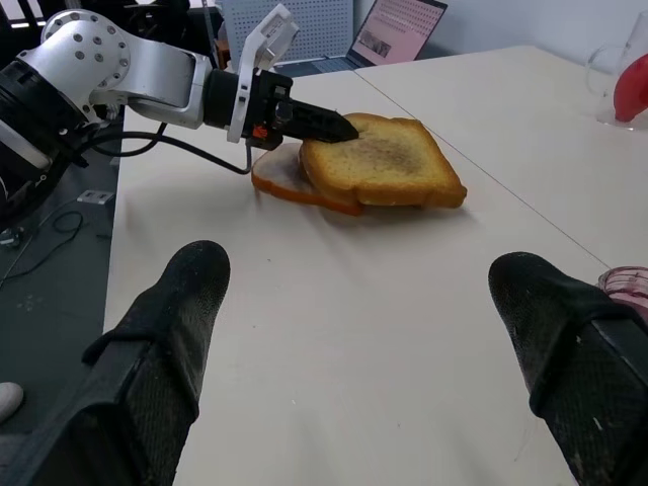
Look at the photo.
Camera distance of the spot at <516, 290>? Roughly is fine. Close to 9 centimeters.
How far is the spot at <209, 70> from where the picture was taken? Roughly is fine. It's roughly 34 centimeters from the lens.
Between the spot at <402, 437> and the spot at <381, 117>, which is nearer the lens? The closer one is the spot at <402, 437>.
Between the spot at <627, 297> and the spot at <537, 208>, which is at greater depth? The spot at <537, 208>, by depth.
how far away is the spot at <637, 248> from the camera in this shot
Roughly is fine. It's about 34 centimeters away.
Any idea how far the spot at <402, 437> is from the spot at <381, 117>? Roughly is fine. It's about 32 centimeters.
